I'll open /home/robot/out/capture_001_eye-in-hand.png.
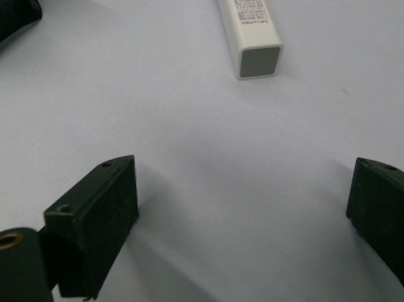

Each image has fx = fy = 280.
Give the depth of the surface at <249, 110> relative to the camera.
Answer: 12.3 centimeters
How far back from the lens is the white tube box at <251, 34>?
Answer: 11.7 centimeters
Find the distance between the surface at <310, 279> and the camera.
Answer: 8.9 centimeters
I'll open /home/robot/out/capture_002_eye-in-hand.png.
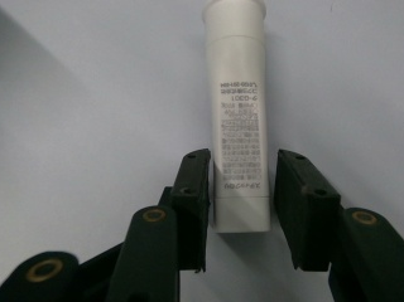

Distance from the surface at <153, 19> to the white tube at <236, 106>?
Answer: 7.9 centimeters
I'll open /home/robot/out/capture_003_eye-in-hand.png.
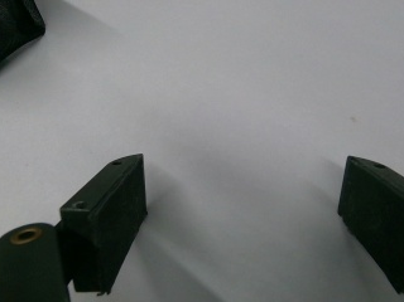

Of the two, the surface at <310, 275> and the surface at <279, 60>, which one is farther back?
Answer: the surface at <279, 60>
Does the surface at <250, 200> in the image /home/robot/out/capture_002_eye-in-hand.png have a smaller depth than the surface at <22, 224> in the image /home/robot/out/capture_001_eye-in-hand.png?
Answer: yes
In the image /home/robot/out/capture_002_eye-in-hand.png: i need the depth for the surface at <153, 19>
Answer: 13.5 centimeters
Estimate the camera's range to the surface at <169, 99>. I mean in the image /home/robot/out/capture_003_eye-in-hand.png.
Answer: 13.0 centimeters
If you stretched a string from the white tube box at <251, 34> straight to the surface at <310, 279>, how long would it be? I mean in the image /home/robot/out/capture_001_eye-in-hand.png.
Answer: 9.9 centimeters
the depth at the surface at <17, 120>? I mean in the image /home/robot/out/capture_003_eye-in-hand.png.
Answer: 12.9 centimeters
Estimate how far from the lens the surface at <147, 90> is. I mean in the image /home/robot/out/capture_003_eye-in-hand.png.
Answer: 13.4 centimeters
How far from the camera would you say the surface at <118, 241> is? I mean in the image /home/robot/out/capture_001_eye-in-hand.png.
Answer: 7.4 centimeters
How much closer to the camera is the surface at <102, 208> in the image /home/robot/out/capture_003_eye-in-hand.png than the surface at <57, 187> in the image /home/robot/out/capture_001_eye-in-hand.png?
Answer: 4.6 centimeters
